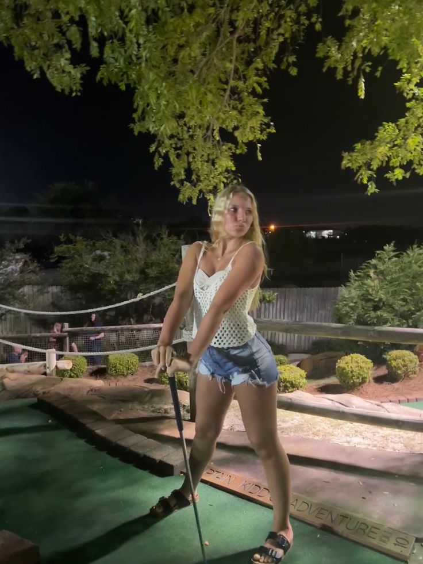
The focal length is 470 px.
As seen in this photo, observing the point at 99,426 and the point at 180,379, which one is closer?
the point at 99,426

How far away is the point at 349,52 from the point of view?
3848mm

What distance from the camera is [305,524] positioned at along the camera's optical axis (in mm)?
2299

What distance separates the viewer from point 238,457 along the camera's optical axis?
312 cm

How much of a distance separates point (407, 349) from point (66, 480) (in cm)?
804

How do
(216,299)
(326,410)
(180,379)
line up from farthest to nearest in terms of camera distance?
(180,379) → (326,410) → (216,299)

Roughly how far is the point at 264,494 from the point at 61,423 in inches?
76.0

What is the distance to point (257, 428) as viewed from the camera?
2.01 meters

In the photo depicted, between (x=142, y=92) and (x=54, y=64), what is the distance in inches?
27.3

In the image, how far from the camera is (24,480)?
283 cm

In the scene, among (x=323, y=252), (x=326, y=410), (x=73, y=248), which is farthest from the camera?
(x=323, y=252)

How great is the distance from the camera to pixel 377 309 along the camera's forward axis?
9.12m

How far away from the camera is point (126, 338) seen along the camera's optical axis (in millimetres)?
8922

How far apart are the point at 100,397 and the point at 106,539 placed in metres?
2.63

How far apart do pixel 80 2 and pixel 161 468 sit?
9.34 feet

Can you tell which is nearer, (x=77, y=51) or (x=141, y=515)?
(x=141, y=515)

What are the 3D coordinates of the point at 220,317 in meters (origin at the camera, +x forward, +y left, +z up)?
(1.88, -0.04, -0.14)

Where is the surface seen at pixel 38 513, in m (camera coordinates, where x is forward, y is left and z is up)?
(2.47, 0.91, -1.23)

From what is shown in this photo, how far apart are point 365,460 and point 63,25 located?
11.6 feet

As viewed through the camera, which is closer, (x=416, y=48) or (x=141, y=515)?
(x=141, y=515)

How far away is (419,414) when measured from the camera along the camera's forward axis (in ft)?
18.2

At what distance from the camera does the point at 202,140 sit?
4.31 metres

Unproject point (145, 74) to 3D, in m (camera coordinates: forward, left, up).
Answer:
(3.15, 0.45, 1.40)
